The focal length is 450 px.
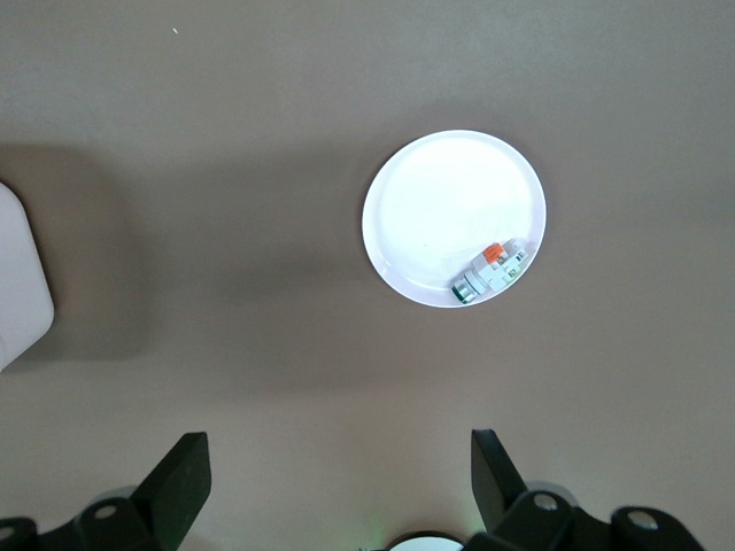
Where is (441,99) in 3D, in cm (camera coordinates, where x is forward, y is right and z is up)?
(41.9, 6.8, 16.9)

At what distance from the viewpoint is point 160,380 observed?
1.808 ft

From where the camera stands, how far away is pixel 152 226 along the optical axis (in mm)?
476

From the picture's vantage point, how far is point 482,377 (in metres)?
0.532

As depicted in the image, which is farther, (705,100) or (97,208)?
(97,208)

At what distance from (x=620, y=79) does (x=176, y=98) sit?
0.420 meters

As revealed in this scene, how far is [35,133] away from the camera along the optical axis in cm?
44.4

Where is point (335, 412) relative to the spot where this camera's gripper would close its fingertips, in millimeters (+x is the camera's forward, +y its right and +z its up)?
(396, -32, -111)

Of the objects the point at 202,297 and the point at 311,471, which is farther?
the point at 311,471

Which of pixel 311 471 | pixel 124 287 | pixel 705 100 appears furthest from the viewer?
pixel 311 471

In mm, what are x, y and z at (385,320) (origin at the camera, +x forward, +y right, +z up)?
(509, 17, -50)

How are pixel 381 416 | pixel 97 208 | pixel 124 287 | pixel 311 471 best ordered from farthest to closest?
pixel 311 471, pixel 381 416, pixel 124 287, pixel 97 208

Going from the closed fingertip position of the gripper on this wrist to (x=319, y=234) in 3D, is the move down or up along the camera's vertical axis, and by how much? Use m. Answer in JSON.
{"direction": "up", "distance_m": 0.105}

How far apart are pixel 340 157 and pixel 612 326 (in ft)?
1.170

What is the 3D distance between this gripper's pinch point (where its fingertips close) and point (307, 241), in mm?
333

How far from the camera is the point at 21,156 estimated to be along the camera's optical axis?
1.485ft

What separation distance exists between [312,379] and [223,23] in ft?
1.273

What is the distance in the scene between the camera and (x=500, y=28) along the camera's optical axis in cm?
39.5

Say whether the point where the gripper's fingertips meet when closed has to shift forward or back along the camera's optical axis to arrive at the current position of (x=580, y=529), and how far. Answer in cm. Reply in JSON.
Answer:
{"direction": "back", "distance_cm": 6.5}

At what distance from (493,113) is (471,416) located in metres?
0.356

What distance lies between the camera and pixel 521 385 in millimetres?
535

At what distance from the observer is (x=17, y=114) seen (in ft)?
1.434

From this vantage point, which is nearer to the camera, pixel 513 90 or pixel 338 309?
pixel 513 90

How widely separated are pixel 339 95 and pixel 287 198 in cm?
11.3

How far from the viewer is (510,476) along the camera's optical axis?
0.116 meters

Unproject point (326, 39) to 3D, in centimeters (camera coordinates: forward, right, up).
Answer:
(40.3, -4.0, 21.7)

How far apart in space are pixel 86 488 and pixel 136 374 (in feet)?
0.741
